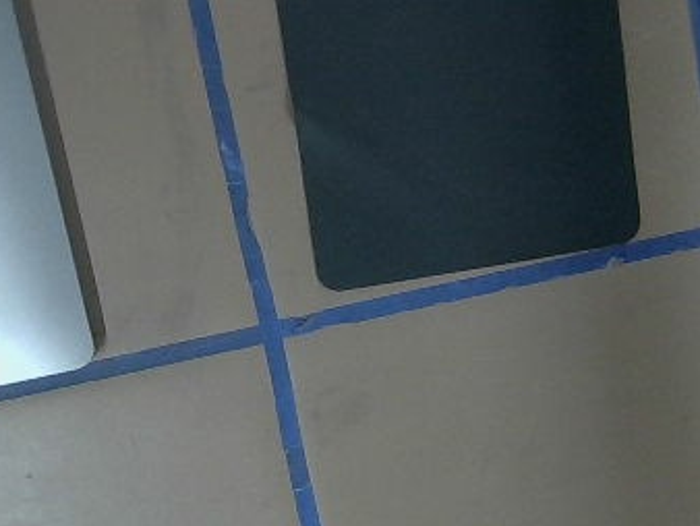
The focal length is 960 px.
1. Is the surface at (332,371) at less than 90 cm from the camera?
yes
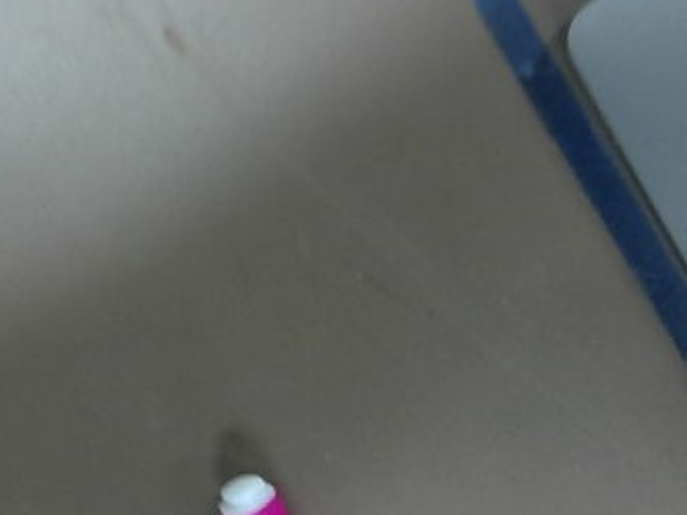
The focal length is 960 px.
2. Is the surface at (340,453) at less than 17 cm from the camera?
no
